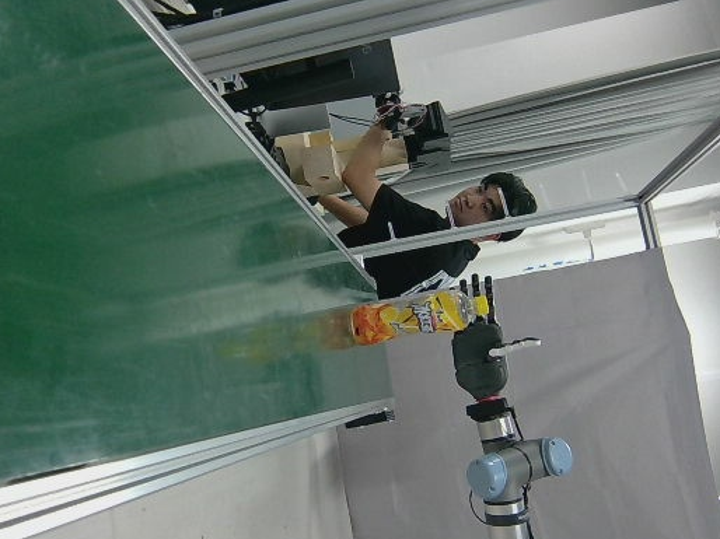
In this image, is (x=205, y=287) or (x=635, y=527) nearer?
(x=205, y=287)

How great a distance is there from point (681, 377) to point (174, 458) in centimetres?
159.6

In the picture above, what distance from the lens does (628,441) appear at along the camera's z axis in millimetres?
1618

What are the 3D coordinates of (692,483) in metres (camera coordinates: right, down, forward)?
(0.815, 0.525, 1.576)

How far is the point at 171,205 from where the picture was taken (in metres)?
0.384

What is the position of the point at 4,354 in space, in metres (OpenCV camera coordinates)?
(-0.118, 0.029, 0.213)

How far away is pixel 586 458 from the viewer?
1627 mm

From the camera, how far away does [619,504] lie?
1.592 m

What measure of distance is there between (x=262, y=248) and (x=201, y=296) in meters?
0.185

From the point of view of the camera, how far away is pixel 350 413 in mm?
891

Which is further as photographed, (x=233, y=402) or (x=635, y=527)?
(x=635, y=527)

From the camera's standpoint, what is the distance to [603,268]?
171.5cm

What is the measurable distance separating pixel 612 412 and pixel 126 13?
5.139 feet

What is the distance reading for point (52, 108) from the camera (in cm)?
27.1

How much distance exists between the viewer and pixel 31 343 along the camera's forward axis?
227mm

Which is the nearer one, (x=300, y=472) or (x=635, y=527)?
(x=300, y=472)

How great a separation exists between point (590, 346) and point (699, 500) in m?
0.445
